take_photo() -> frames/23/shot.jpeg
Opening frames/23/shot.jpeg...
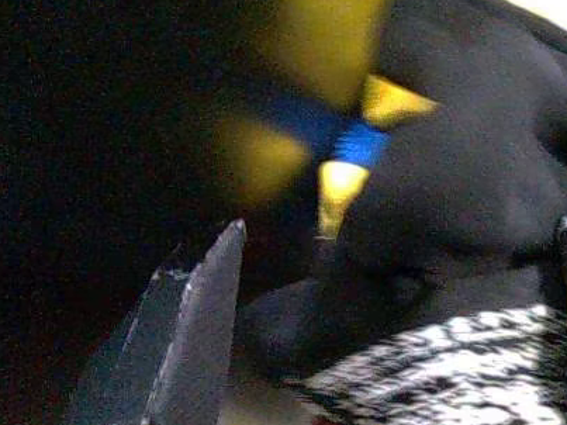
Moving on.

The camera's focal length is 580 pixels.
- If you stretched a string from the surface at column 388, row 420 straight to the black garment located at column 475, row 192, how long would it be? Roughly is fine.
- 2 inches
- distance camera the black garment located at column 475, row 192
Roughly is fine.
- 4 inches
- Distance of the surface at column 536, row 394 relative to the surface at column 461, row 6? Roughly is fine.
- 3 inches
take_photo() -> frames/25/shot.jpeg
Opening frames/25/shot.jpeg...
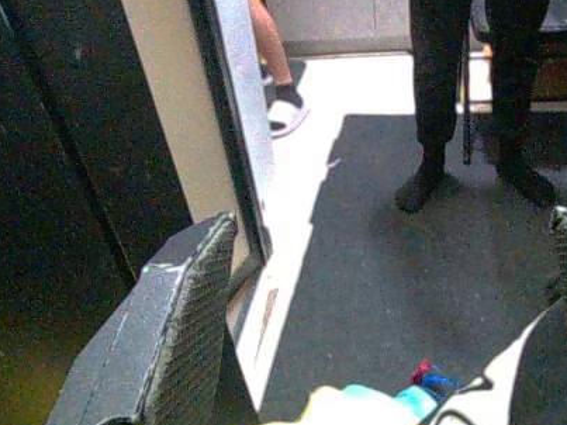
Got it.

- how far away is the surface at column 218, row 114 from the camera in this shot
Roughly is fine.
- 46 inches
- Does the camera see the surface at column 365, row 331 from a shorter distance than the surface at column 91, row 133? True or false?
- False
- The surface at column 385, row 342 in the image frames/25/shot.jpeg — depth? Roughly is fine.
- 44 inches
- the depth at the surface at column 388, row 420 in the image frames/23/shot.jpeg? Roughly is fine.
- 5 inches
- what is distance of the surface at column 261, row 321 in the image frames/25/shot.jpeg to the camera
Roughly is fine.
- 48 inches
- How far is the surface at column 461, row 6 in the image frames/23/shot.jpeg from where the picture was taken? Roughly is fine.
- 4 inches
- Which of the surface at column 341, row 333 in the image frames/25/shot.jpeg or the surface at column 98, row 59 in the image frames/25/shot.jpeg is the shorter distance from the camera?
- The surface at column 98, row 59 in the image frames/25/shot.jpeg
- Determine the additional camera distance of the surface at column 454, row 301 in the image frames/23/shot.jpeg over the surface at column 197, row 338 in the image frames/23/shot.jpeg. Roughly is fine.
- 1 inch
